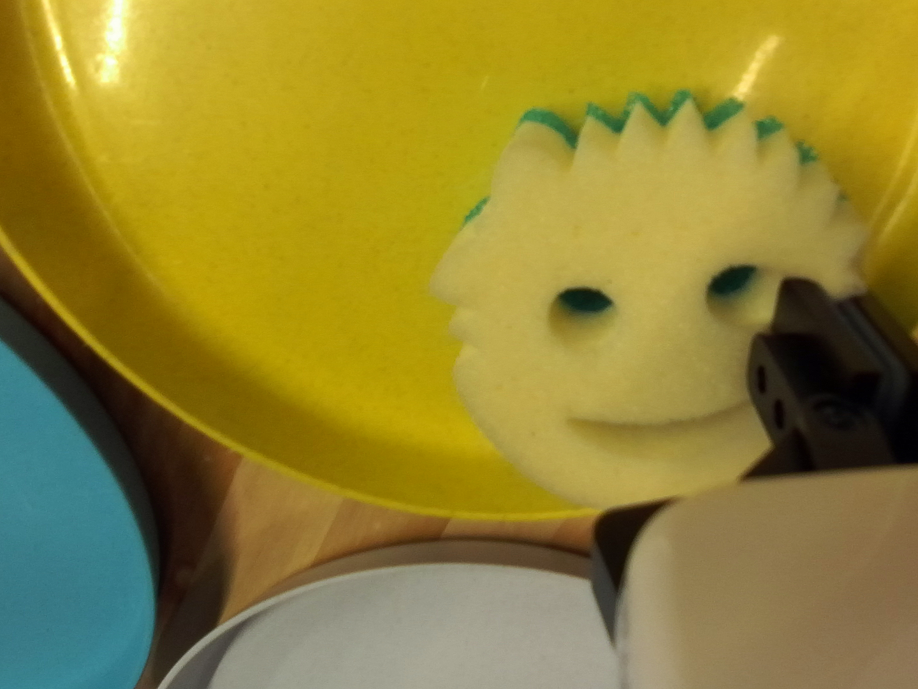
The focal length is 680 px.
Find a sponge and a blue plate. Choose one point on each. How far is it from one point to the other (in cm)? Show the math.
Sponge: pixel (648, 221), depth ~ 14.5 cm
Blue plate: pixel (49, 563), depth ~ 23.7 cm
Difference across the image ~ 22.2 cm
Depth difference = 23.7 - 14.5 = 9.2 cm
Straight-line distance = sqrt(difference across the image**2 + depth difference**2) = sqrt(22.2**2 + 9.2**2) = 24.0 cm
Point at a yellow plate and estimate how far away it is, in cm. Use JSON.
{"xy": [223, 154], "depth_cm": 17.4}
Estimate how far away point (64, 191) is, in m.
0.17
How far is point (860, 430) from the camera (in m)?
0.11
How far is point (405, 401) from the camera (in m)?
0.21
